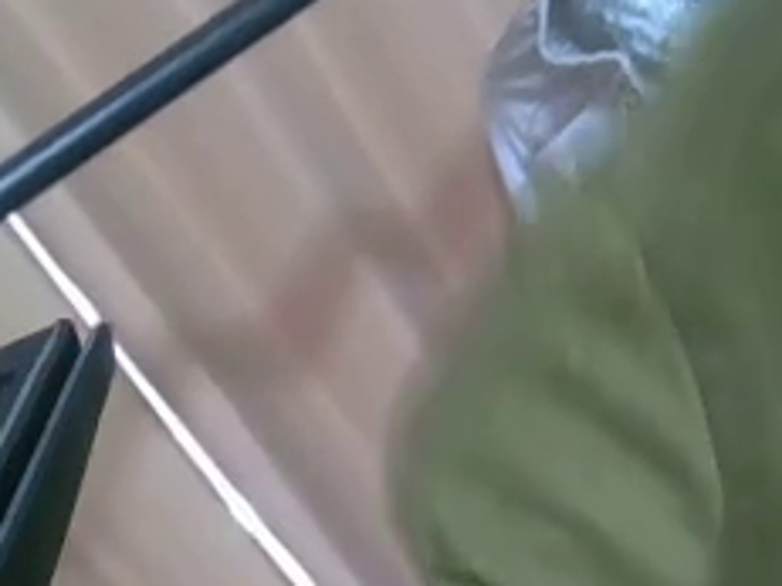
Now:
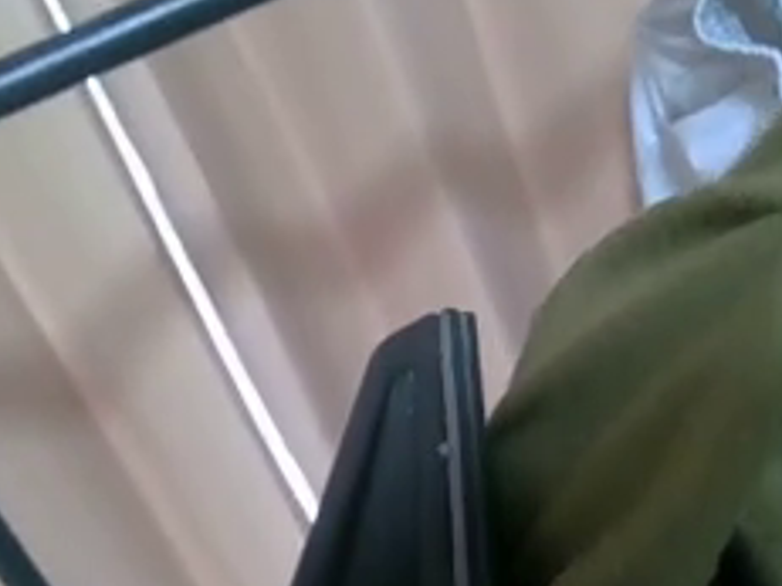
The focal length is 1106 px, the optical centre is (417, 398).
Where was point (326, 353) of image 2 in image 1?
[288, 440]
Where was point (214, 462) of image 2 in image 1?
[207, 563]
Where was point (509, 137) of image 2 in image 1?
[403, 207]
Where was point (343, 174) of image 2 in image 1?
[265, 264]
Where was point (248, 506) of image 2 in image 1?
out of view
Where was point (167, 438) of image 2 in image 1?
[158, 550]
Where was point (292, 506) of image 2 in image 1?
out of view
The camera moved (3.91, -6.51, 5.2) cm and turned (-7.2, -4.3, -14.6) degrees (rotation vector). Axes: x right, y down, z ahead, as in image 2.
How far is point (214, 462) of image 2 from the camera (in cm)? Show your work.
In image 1: (207, 563)
Lens distortion: small
With the camera's turn undone = (207, 563) rotated by (7.2, 4.3, 14.6) degrees = (276, 377)
Parallax in y = 377 - 462 = -85 px
Pixels from centre = 377 - 398 = -21 px
Depth = (focal length * move down - pixels from centre * move ahead) / parallax = (1106 * (-6.51) - (-21) * 5.2) / (-85) = (-7200.06 - (-109.2)) / (-85) = -7090.86 / (-85) = 83.4 cm
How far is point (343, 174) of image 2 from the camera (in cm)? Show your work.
In image 1: (265, 264)
Lens distortion: small
With the camera's turn undone = (265, 264) rotated by (7.2, 4.3, 14.6) degrees = (402, 98)
Parallax in y = 98 - 174 = -76 px
Pixels from centre = 98 - 398 = -300 px
Depth = (focal length * move down - pixels from centre * move ahead) / parallax = (1106 * (-6.51) - (-300) * 5.2) / (-76) = (-7200.06 - (-1560)) / (-76) = -5640.06 / (-76) = 74.2 cm
